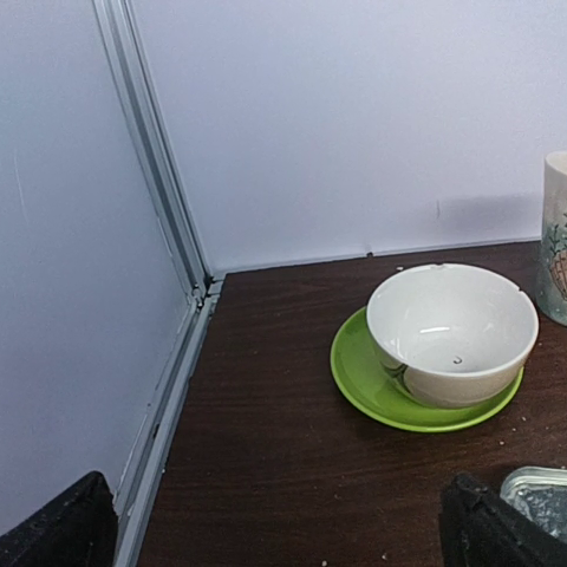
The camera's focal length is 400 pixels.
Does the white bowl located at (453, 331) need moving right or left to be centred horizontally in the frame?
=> Left
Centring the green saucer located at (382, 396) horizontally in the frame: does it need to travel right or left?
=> Left
